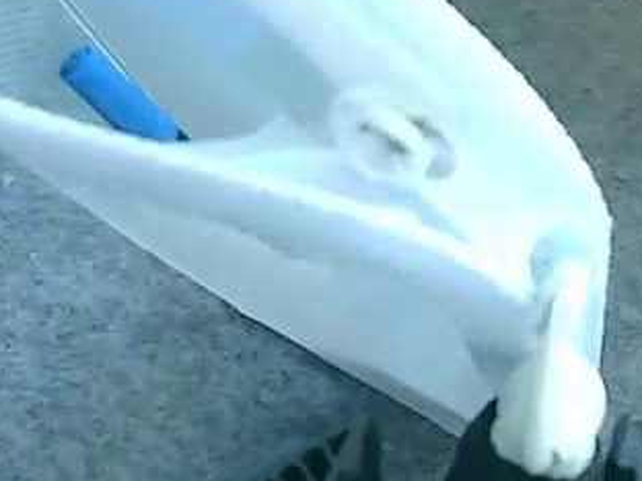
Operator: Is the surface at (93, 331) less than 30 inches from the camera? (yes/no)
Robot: Yes.
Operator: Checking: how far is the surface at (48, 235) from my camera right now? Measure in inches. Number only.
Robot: 12.8
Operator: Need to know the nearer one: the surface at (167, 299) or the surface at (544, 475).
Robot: surface at (544, 475)
